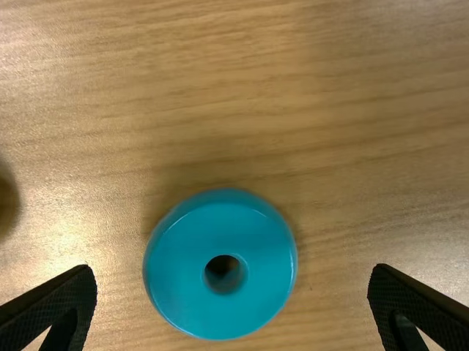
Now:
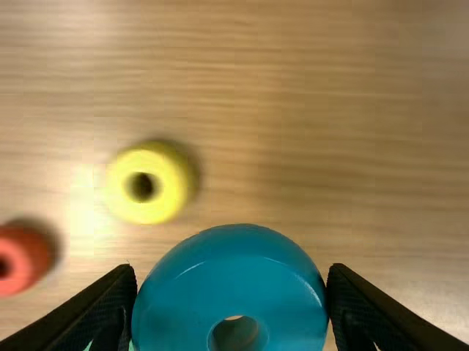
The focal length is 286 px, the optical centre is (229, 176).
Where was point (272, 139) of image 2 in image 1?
[98, 111]
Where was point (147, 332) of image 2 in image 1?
moved
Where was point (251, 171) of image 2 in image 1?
[81, 165]
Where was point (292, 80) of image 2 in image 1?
[100, 16]
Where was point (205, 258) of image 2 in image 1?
moved
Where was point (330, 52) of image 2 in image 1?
out of view
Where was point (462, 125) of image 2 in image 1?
[366, 33]
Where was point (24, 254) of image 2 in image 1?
out of view
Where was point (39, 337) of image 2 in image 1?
on the gripper
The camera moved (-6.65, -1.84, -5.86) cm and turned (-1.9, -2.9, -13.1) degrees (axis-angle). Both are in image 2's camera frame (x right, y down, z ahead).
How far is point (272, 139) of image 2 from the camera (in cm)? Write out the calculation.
Same point in image 1: (98, 111)
Lens distortion: small
Corrected for the turn = (98, 111) rotated by (1.9, 2.9, 13.1) degrees = (133, 76)
Parallax in x = 133 - 272 = -139 px
Pixels from centre = 133 - 229 = -96 px
Depth = (focal length × move right - pixels from centre × move ahead) / parallax = (286 × (-6.65) - (-96) × (-5.86)) / (-139) = (-1901.9 - 562.56) / (-139) = -2464.46 / (-139) = 17.7 cm
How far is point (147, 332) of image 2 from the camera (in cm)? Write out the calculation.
Same point in image 1: it moved, so can't triangulate
Estimated depth ≈ 8.0 cm
